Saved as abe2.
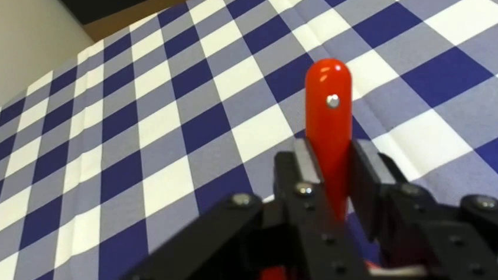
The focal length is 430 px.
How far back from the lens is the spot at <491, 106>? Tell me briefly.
Around 258 mm.
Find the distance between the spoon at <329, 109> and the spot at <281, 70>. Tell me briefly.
Close to 221 mm.
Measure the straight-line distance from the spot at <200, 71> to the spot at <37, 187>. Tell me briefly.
~201 mm
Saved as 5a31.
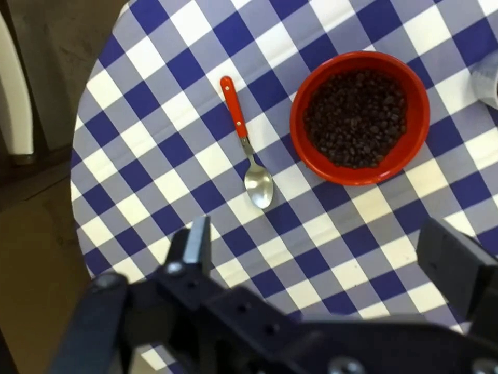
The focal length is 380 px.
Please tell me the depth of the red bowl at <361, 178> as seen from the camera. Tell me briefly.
Close to 489 mm.
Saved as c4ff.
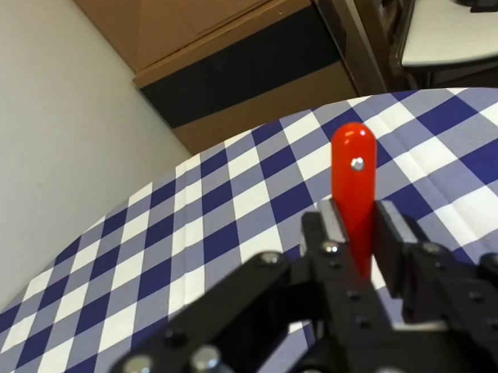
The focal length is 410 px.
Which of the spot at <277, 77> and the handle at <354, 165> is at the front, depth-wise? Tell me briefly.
Going with the handle at <354, 165>.
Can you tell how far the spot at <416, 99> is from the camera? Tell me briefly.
About 431 mm from the camera.
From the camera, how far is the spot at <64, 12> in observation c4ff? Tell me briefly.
1042 mm.
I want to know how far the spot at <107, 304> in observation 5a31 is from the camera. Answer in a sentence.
Its depth is about 95 mm.
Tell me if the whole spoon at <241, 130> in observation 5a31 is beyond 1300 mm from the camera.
No
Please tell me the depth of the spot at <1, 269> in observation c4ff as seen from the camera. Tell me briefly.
Somewhere near 735 mm.
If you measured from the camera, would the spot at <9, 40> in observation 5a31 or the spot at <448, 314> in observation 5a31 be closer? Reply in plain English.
The spot at <448, 314> in observation 5a31, by the look of it.
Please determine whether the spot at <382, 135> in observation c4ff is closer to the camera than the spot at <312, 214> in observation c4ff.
No
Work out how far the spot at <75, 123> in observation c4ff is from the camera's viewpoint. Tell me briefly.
Roughly 967 mm from the viewpoint.
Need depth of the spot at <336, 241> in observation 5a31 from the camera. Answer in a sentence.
It's 579 mm away.
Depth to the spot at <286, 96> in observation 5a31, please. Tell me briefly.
Maybe 518 mm.
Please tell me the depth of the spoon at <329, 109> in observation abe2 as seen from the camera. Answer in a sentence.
It's about 161 mm away.
